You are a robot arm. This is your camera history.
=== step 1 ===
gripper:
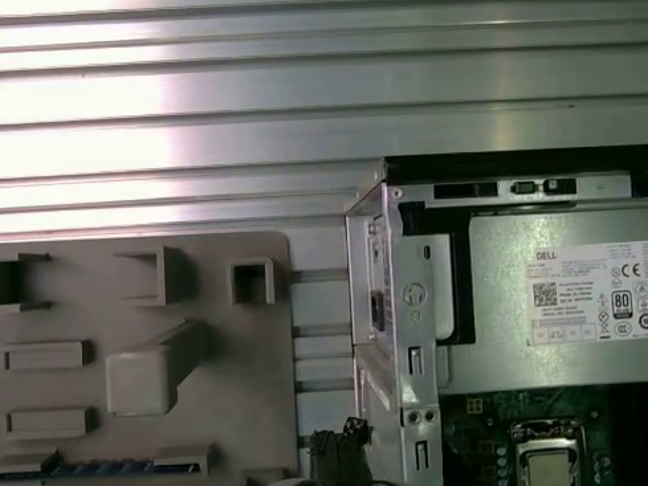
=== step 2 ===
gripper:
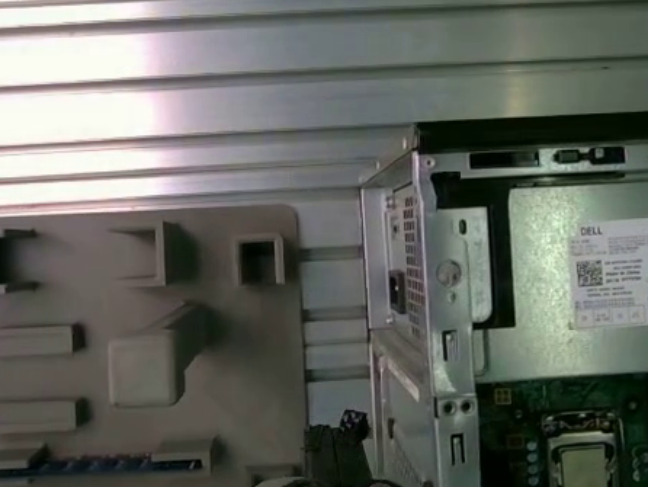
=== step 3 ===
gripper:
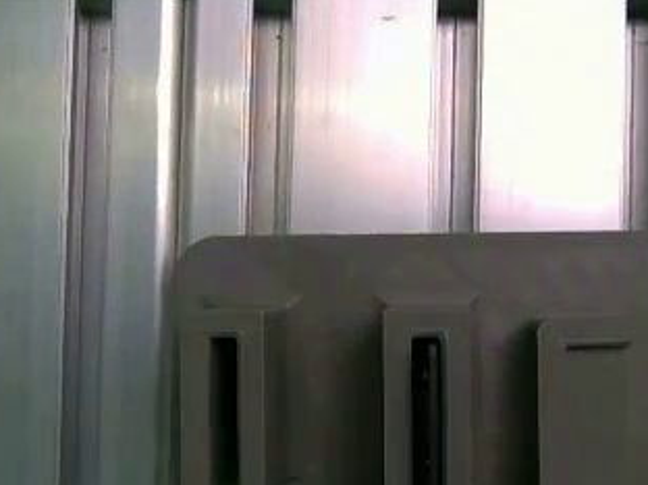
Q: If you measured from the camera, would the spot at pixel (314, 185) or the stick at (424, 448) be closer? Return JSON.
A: {"answer": "stick at (424, 448)"}
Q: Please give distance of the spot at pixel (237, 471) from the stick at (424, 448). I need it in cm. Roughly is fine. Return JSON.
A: {"answer_cm": 4}
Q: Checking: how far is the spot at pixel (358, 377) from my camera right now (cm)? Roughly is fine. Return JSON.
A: {"answer_cm": 17}
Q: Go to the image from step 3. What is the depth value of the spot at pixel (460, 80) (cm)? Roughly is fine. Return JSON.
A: {"answer_cm": 18}
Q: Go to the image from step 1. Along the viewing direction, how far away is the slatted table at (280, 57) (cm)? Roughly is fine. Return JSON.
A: {"answer_cm": 39}
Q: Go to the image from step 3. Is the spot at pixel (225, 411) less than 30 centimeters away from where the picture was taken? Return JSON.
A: {"answer": true}
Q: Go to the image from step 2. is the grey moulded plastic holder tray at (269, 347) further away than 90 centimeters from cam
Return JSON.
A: {"answer": false}
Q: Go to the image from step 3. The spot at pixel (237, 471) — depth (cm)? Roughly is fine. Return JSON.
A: {"answer_cm": 16}
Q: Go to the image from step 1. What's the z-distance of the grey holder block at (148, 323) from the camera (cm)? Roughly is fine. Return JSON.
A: {"answer_cm": 37}
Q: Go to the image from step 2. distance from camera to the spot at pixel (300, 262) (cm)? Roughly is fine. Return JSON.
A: {"answer_cm": 38}
